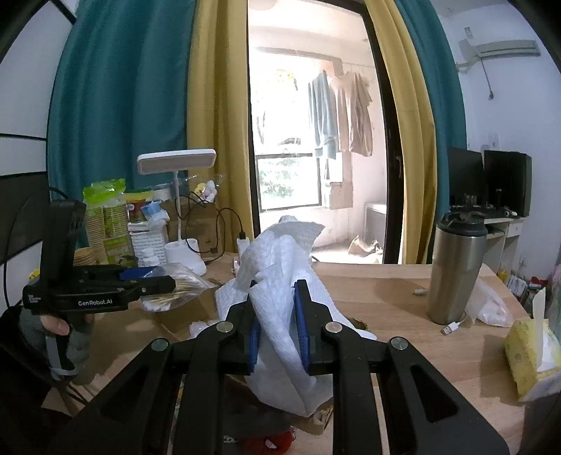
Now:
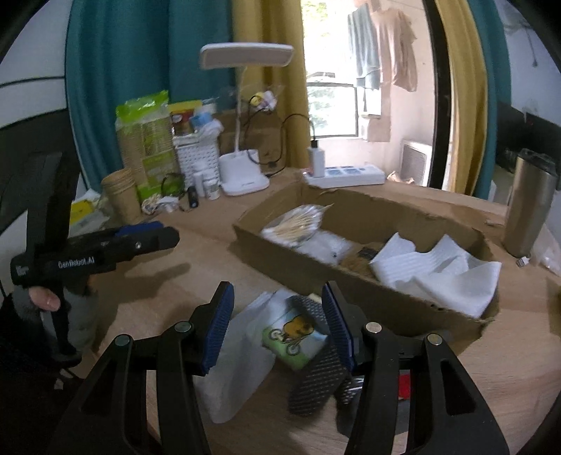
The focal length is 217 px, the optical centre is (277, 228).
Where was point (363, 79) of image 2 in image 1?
[320, 149]
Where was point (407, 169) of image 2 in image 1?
[371, 232]
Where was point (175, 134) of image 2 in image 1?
[130, 220]
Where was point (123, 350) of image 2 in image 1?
on the gripper
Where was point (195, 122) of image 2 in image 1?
[145, 212]
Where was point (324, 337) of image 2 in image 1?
hidden
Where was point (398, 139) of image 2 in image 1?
[361, 203]
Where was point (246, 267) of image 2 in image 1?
hidden
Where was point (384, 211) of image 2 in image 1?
hidden
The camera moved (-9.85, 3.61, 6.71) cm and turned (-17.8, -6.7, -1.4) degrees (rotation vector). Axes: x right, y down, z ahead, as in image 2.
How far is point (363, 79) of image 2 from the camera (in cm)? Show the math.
Match in image 1: (320, 149)
Lens distortion: too large to triangulate
Depth by eye ≈ 122.6 cm
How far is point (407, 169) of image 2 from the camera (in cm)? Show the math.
Match in image 1: (371, 232)
Lens distortion: too large to triangulate
Depth by eye ≈ 211.8 cm
